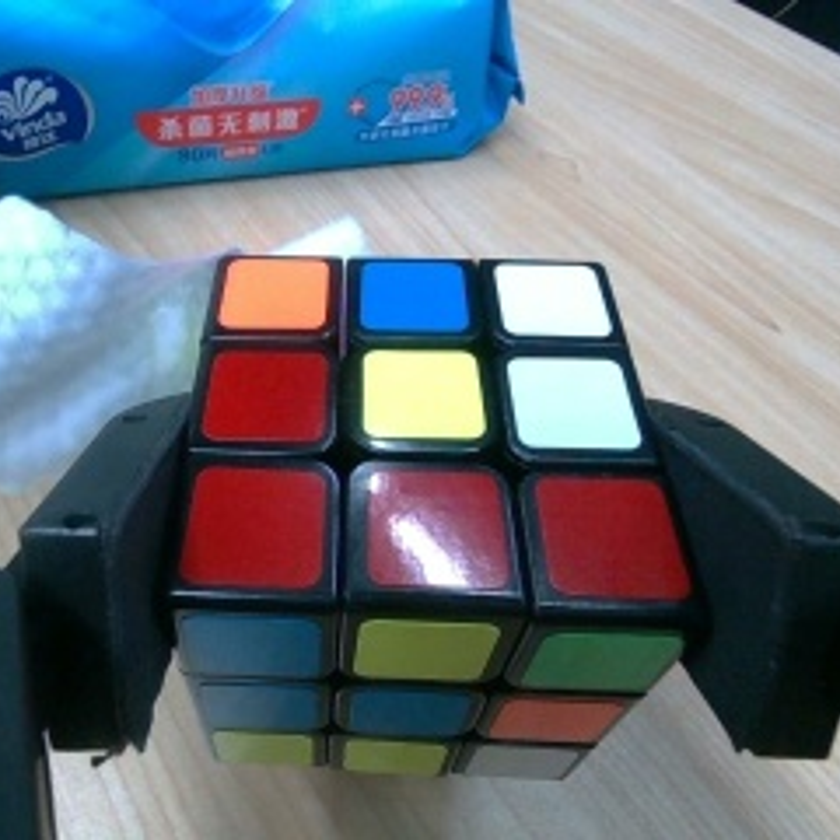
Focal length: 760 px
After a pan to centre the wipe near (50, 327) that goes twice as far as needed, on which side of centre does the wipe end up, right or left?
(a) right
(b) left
a
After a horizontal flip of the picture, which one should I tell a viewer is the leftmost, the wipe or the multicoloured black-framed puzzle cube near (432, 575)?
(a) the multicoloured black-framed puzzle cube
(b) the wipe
a
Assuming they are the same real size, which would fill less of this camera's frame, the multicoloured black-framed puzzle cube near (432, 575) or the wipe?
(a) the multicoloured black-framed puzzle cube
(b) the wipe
b
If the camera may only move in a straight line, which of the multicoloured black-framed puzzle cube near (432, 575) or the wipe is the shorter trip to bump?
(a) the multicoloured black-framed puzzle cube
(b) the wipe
a
